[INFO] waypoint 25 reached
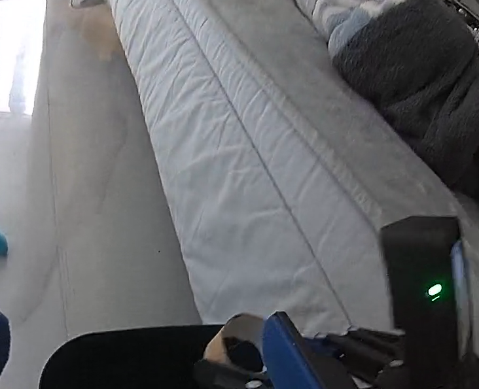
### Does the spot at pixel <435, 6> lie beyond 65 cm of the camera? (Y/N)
N

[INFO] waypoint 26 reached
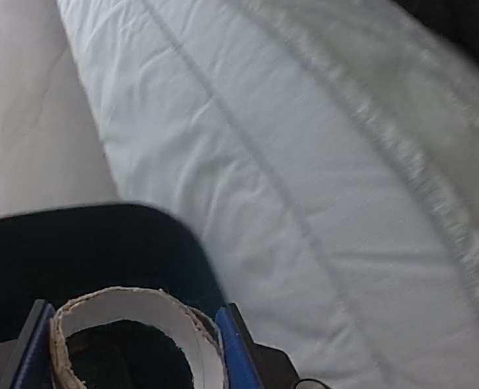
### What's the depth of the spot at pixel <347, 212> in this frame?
Approximately 18.7 cm

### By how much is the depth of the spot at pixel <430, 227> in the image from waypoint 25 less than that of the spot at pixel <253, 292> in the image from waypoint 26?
9.1 cm

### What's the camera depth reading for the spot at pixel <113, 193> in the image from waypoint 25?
Approximately 77.8 cm

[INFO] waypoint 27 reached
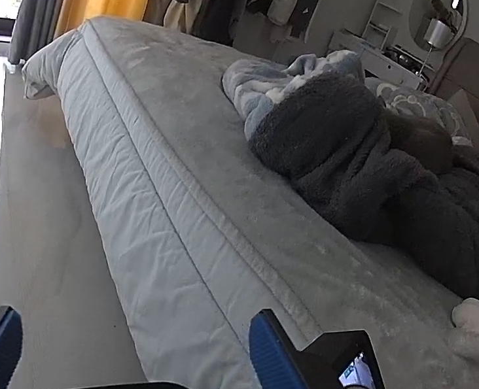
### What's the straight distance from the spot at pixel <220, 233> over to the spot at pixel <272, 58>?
Approximately 215.4 cm

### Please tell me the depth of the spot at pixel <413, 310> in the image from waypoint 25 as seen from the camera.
Approximately 13.8 cm

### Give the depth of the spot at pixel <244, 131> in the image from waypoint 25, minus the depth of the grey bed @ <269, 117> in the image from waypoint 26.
22.3 cm

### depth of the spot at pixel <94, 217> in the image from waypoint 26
Approximately 26.8 cm

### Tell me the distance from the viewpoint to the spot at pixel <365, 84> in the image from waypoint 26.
Approximately 19.9 cm

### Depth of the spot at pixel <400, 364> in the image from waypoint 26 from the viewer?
Approximately 15.9 cm

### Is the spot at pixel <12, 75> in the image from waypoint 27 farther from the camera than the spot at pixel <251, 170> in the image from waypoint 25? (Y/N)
Y

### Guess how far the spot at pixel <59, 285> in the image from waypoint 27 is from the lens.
Approximately 77.5 cm

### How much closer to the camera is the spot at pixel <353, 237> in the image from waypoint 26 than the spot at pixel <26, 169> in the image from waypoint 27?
85.7 cm

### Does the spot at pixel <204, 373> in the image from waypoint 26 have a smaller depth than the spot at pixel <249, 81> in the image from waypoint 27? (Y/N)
Y

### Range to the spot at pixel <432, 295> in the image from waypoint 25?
Approximately 13.4 cm

